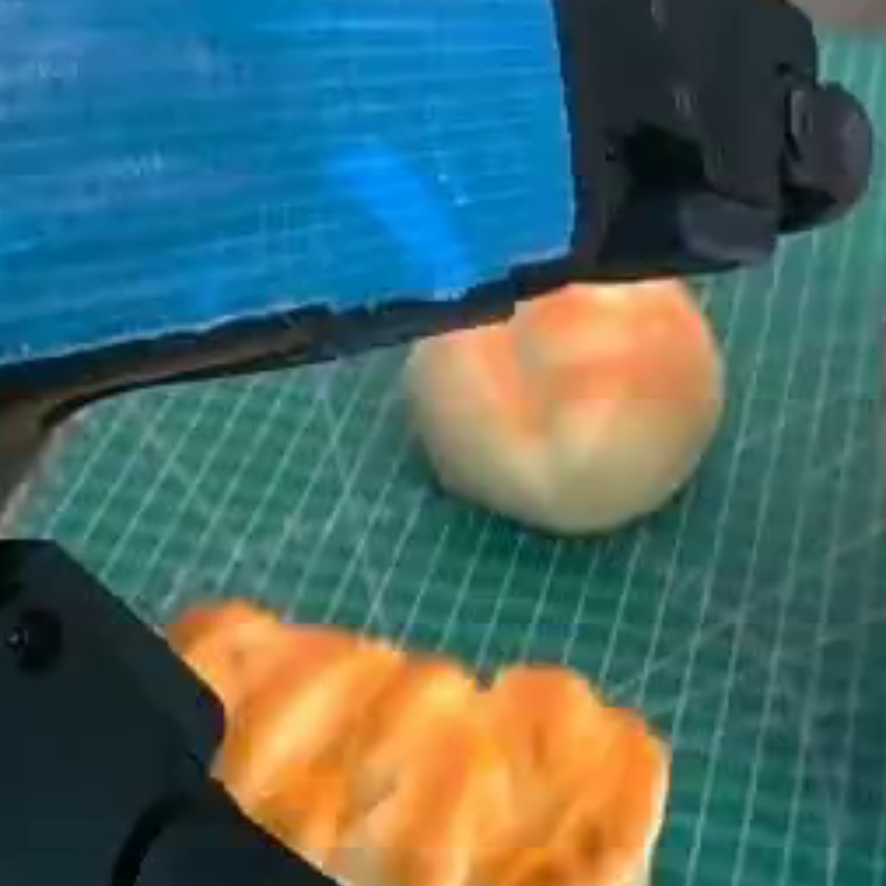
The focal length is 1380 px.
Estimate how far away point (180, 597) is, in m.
0.33
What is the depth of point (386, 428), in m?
0.37
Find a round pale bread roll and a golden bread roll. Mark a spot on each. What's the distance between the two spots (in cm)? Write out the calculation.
Round pale bread roll: at (569, 414), depth: about 32.1 cm
Golden bread roll: at (492, 817), depth: about 24.9 cm
Difference across the image: about 7.9 cm
Depth difference = 32.1 - 24.9 = 7.2 cm
Straight-line distance = sqrt(difference across the image^2 + depth difference^2) = sqrt(7.9^2 + 7.2^2) = 10.7 cm
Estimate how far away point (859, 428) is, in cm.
37.4
